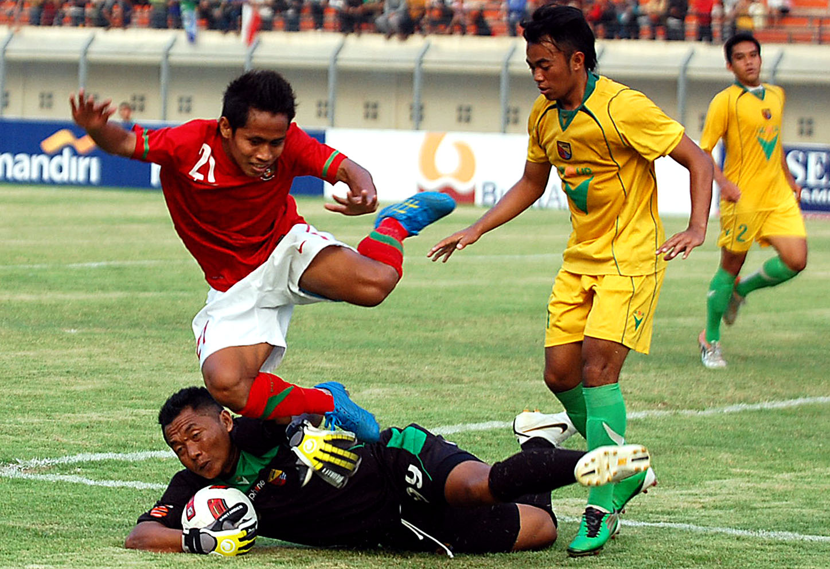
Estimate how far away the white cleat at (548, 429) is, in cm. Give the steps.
Edges: (512, 428), (576, 430)
Actual size ≈ 27.5 cm
Apparent size = √((576 - 512)² + (430 - 428)²) = 64 px
Focal length ≈ 2740 px
Depth = focal length · actual size / apparent size = 2740 · 27.5 / 64 = 1177.3 cm
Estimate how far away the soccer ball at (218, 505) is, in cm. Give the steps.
Edges: (181, 519), (254, 508)
Actual size ≈ 27.5 cm
Apparent size = √((254 - 181)² + (519 - 508)²) = 74 px
Depth = focal length · actual size / apparent size = 2740 · 27.5 / 74 = 1018.2 cm
